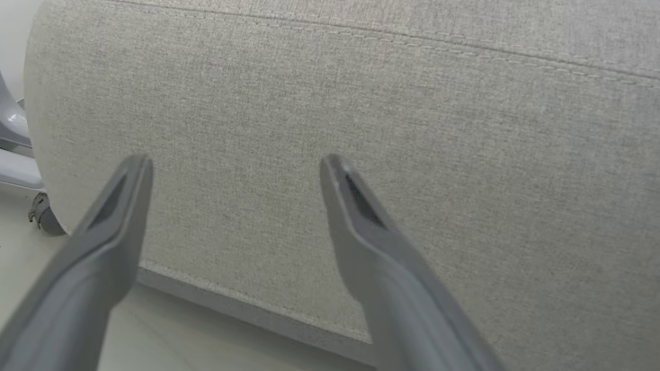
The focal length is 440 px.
1. the point at <62, 90> or the point at <529, 134> nearer to camera
point at <529, 134>
2. What distance is the point at <167, 333> from the camera at in centimetres? Leave out the unit.
44.5
3. I need to know: is the point at <467, 1> nearer the camera than the point at <124, 201> is?
no
4. Say the depth of the point at <139, 97>. (in centimetres) Leave out the unit.
25.6
5. how far away is the point at <124, 201> from the point at <529, 134>
(in centimetres) Leave out the unit.
19.9
6. Say the depth of the point at <115, 17>. (in centimetres) Leave out the unit.
25.1
7. Estimate, in the real 3D scene, the distance from the point at <167, 333> to the point at <139, 97>. (in centimetres) Leave out the unit.
28.5
